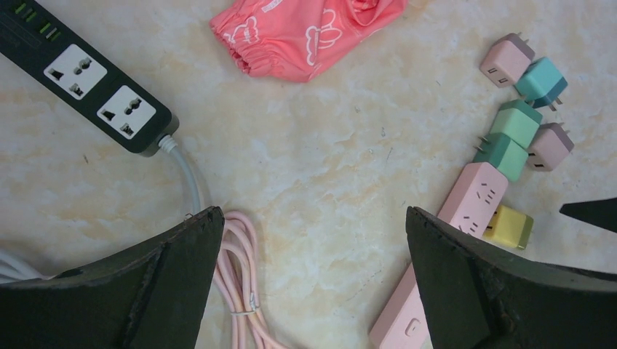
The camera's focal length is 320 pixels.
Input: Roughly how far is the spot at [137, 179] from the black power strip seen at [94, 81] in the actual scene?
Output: 9.0 centimeters.
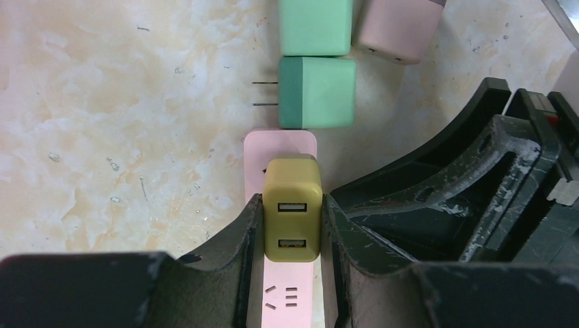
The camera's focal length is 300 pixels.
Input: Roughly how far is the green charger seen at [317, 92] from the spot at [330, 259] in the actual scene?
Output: 10.6 centimeters.
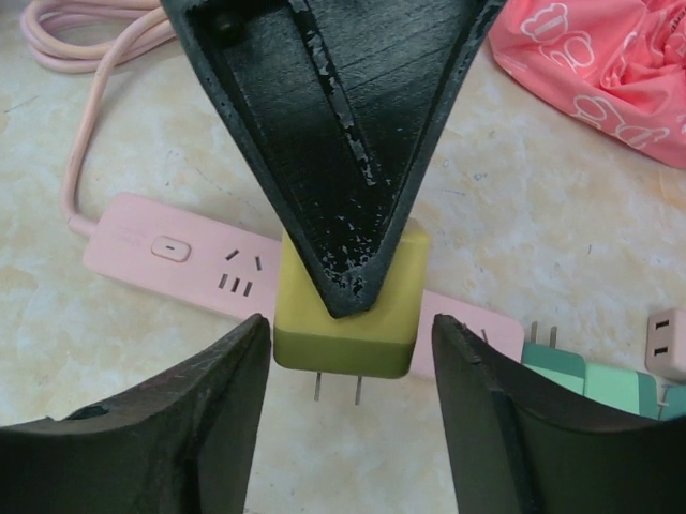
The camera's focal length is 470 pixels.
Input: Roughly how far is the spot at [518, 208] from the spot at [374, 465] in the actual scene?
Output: 19.0 centimeters.
